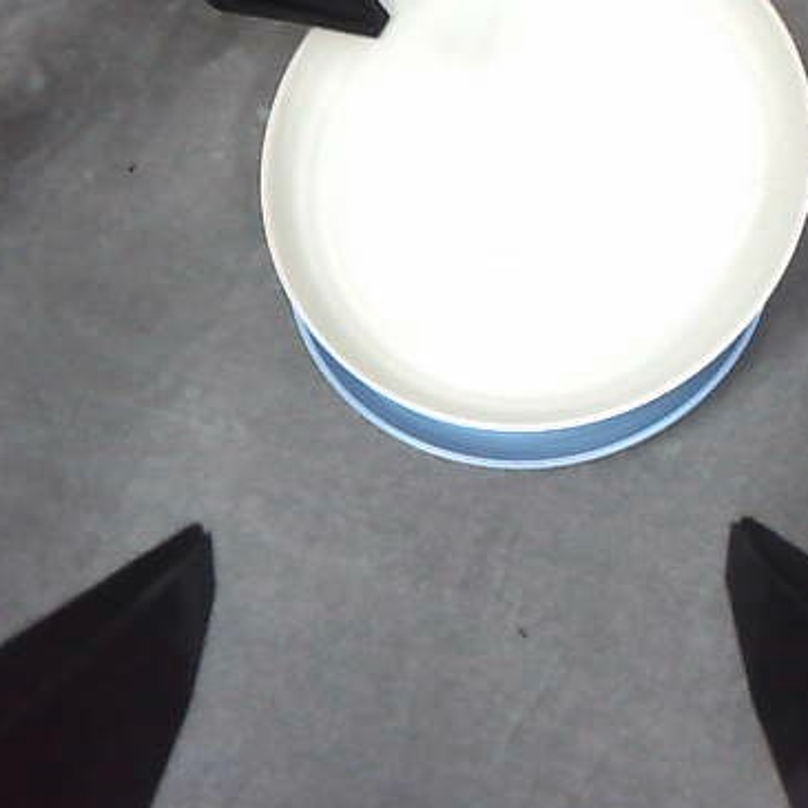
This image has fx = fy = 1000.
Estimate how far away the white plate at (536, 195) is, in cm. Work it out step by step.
Actual size ~ 18.4 cm
Edges: (388, 27), (731, 338)
Apparent size = sqrt((731 - 388)**2 + (338 - 27)**2) = 463 px
Depth = focal length * actual size / apparent size = 1000 * 18.4 / 463 = 39.7 cm
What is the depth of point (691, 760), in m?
0.343
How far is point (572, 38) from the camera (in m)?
0.396
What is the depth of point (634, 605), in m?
0.366
